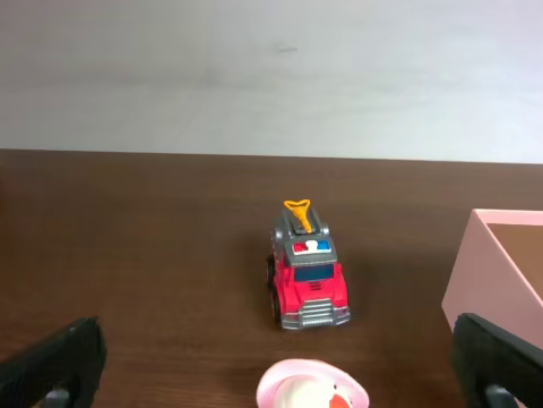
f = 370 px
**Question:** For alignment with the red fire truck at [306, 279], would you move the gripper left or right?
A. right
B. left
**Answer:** A

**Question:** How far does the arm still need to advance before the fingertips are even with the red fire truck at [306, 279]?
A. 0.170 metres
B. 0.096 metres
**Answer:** A

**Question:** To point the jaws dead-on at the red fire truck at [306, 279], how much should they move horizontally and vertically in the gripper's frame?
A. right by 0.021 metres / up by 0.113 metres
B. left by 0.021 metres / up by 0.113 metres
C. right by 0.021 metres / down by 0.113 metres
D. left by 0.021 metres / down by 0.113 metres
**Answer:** C

